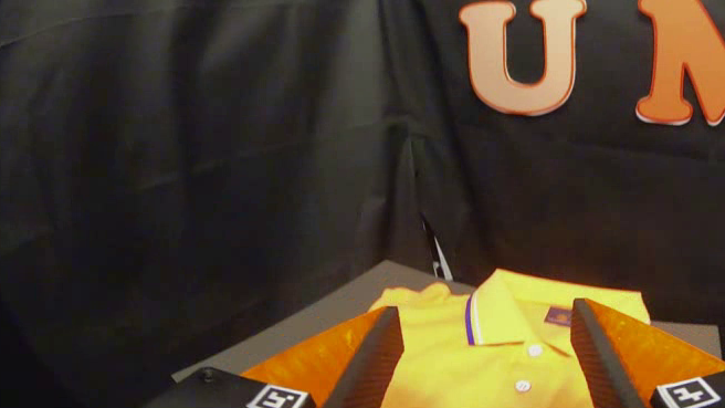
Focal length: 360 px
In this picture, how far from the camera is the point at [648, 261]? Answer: Estimated at 68.4 cm.
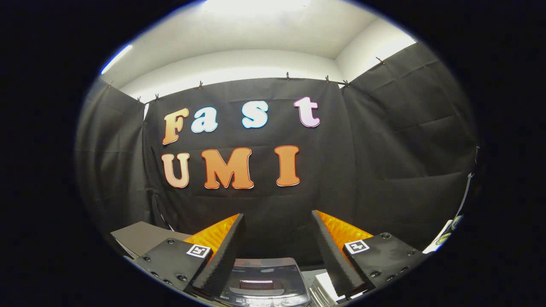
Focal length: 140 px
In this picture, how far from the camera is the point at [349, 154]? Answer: Estimated at 100.4 cm.
